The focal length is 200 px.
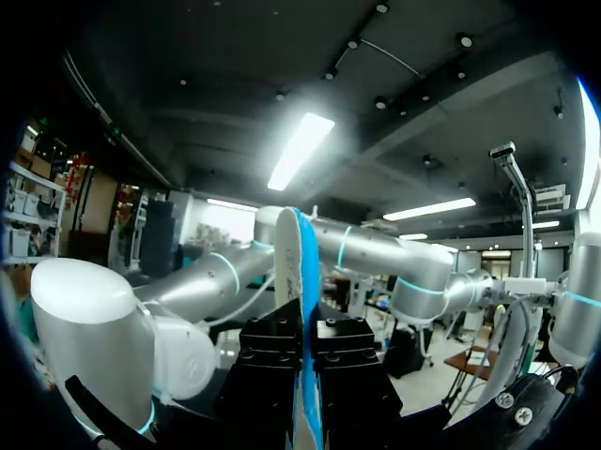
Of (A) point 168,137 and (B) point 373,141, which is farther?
(A) point 168,137

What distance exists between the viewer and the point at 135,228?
2.715 m

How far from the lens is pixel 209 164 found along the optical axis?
404.2 centimetres

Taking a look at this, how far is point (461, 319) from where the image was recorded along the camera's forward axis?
8.173ft

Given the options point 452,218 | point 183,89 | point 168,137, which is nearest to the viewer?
point 183,89

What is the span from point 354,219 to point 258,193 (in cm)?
258.9

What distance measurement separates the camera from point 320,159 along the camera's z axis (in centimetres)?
333.2

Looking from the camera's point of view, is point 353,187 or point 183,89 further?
point 353,187

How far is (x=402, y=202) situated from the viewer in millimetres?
4099

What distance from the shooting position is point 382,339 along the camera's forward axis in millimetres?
1972

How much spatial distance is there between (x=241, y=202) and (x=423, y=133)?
4.248 meters

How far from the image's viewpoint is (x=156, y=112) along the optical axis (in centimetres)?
215.0

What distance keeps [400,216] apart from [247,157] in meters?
3.438

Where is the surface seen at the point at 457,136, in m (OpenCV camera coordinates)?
(2.041, -1.274, 1.862)

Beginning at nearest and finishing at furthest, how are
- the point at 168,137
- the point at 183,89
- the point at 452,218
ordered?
the point at 183,89, the point at 168,137, the point at 452,218

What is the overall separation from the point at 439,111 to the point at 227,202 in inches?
188.76

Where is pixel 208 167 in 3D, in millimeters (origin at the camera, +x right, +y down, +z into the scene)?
(-2333, -1522, 4179)

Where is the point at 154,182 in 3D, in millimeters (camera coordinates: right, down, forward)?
(-3969, -1268, 3956)

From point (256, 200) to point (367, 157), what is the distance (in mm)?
3151

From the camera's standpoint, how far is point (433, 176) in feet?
9.802

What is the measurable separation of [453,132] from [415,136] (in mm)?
567

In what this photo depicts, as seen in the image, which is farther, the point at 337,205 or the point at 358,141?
the point at 337,205

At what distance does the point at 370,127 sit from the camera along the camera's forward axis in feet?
7.695
